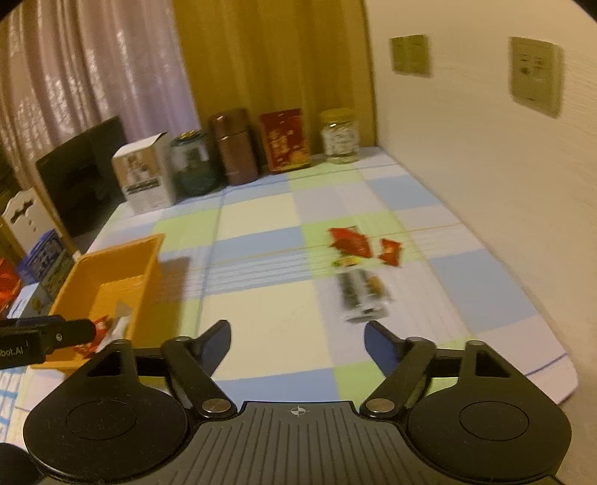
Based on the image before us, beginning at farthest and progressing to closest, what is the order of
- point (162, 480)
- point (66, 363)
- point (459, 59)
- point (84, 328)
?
point (459, 59) > point (66, 363) > point (84, 328) > point (162, 480)

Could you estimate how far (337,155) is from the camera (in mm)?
704

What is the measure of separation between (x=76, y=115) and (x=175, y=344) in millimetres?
1952

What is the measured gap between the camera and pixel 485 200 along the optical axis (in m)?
0.372

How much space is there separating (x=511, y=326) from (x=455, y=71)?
40.6cm

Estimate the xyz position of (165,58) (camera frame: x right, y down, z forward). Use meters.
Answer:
(-0.733, -1.123, 1.142)

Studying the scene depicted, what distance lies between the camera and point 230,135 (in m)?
0.641

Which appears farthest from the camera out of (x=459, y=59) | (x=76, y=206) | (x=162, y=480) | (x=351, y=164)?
(x=76, y=206)

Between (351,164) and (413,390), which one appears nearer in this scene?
(413,390)

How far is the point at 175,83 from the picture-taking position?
125.0 centimetres

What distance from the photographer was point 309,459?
0.042 metres

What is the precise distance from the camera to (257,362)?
31.5 centimetres

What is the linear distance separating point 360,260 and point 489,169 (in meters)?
0.258

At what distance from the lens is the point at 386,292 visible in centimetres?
36.4

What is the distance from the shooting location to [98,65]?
1047 millimetres

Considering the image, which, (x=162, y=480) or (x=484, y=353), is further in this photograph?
(x=484, y=353)

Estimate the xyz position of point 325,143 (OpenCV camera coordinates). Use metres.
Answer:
(0.080, -0.309, 0.707)

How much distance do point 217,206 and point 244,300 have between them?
33.3 cm

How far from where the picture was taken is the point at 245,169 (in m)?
0.698

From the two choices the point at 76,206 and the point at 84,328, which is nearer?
the point at 84,328

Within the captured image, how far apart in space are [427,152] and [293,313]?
1.463 ft

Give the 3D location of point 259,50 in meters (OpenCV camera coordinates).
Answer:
(-0.095, -0.548, 0.587)

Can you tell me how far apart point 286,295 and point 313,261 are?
0.079 metres
